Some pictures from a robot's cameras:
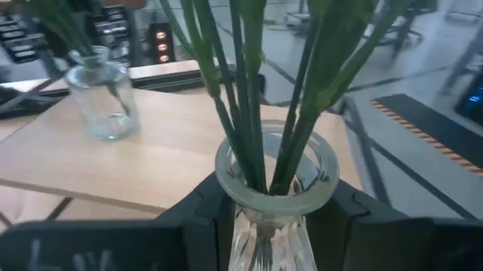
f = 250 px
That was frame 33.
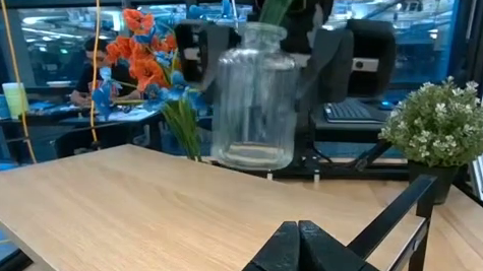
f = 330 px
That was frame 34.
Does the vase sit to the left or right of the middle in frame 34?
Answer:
right
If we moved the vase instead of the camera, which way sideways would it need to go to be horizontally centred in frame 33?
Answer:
right
